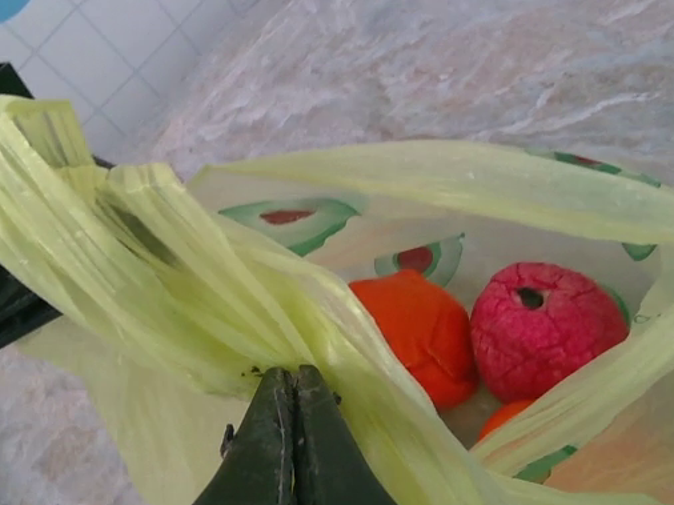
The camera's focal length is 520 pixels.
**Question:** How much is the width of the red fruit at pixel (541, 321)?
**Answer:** 6.3 centimeters

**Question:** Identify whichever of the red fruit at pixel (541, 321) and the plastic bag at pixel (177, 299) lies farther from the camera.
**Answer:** the red fruit

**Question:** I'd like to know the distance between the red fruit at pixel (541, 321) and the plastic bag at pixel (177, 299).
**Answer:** 17.6 centimeters

